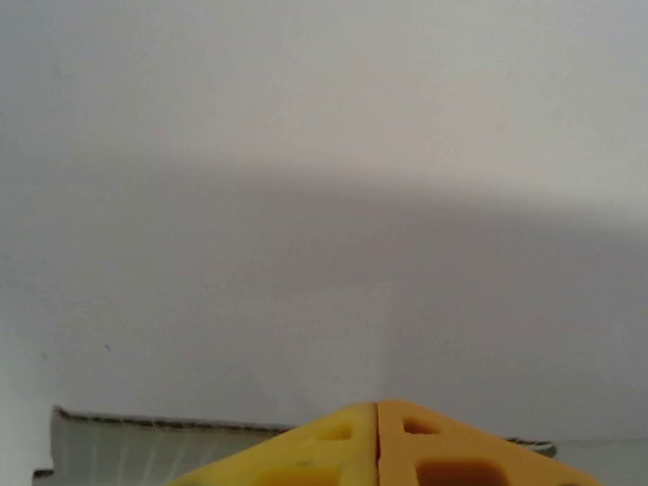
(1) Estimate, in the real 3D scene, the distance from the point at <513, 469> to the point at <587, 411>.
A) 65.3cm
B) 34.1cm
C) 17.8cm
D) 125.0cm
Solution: C
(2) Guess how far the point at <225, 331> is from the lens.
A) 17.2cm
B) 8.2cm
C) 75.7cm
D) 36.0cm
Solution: A
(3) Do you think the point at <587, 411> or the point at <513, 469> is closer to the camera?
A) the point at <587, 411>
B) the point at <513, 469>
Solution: B
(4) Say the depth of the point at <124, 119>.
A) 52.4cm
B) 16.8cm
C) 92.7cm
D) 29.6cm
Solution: B
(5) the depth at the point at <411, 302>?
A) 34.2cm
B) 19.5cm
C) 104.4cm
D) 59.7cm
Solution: B
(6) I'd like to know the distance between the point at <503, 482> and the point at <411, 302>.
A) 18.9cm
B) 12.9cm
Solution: B
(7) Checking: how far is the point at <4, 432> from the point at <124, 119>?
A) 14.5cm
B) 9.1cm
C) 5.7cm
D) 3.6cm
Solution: B
